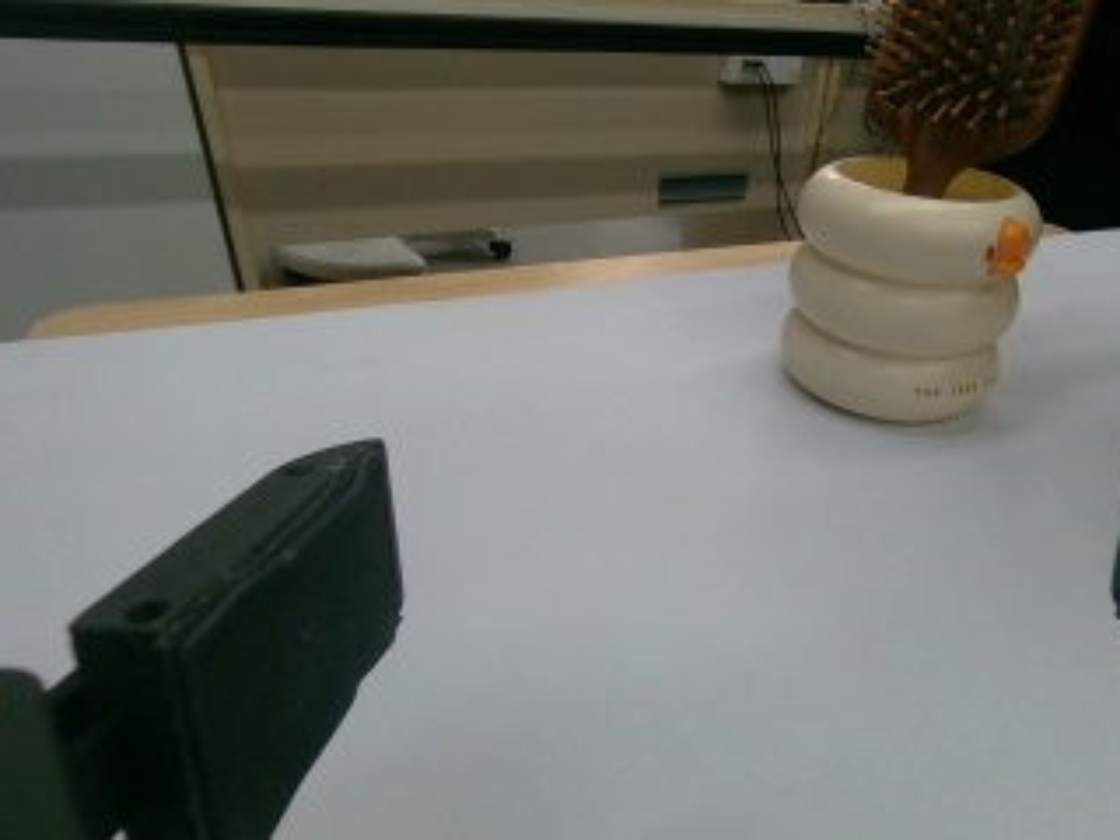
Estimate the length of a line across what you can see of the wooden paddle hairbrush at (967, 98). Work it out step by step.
True size ≈ 7.5 cm
Edges: (869, 98), (1058, 98)
Apparent size = 1058 − 869 = 189 px
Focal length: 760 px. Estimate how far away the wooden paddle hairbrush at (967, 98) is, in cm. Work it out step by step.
Distance = focal length × true size / apparent size = 760 × 7.5 / 189 = 30.2 cm
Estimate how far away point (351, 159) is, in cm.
130.3
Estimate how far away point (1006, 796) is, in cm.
18.3
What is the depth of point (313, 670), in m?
0.072
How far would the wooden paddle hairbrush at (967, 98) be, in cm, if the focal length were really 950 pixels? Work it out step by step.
Distance = focal length × true size / apparent size = 950 × 7.5 / 189 = 37.7 cm
